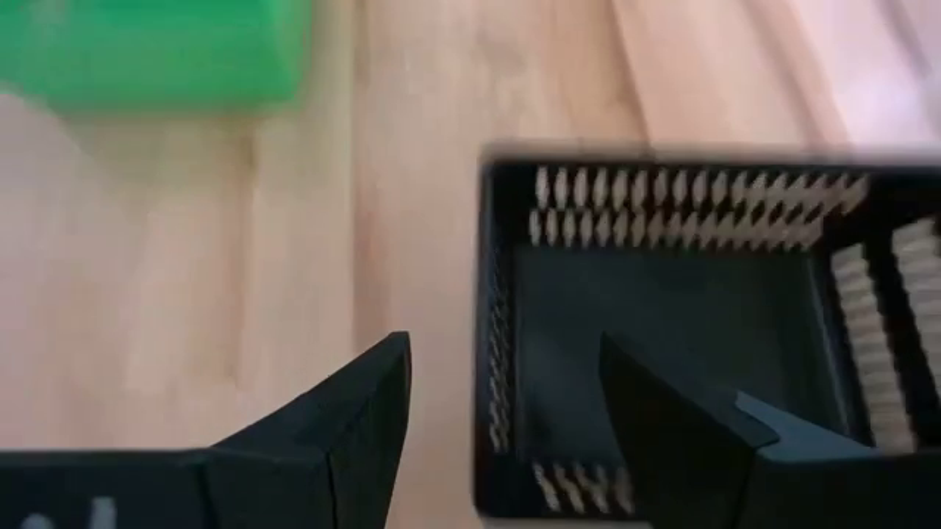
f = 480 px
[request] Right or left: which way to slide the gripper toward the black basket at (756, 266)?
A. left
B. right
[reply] B
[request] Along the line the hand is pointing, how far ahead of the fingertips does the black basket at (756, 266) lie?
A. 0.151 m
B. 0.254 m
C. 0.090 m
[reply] C
